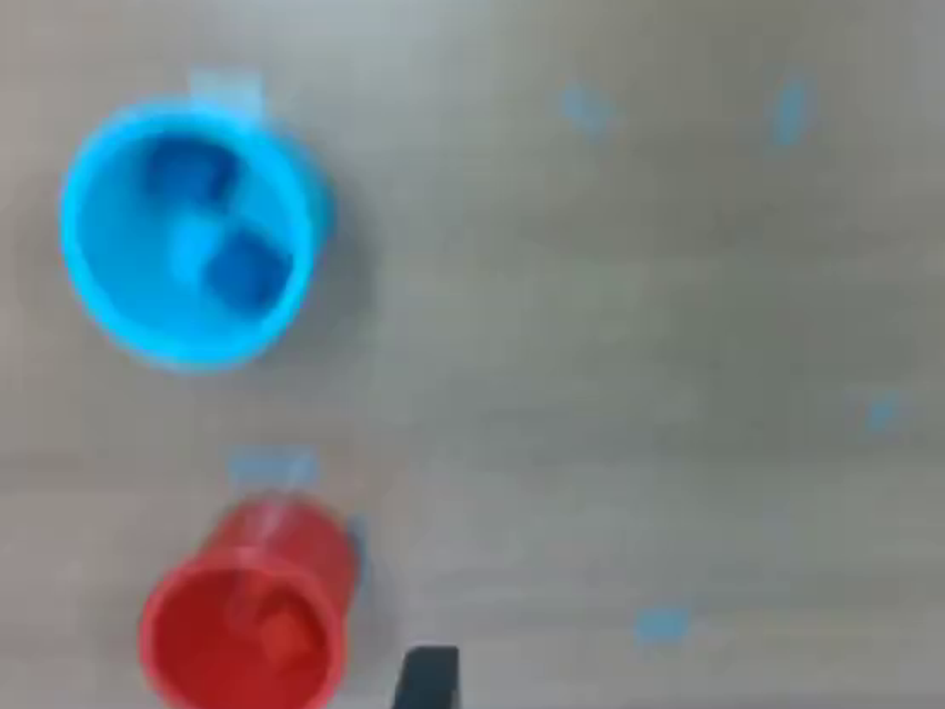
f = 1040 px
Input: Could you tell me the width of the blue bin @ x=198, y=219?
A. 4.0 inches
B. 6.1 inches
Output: A
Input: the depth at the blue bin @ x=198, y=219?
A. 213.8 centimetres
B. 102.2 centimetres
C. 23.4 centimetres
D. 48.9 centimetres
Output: D
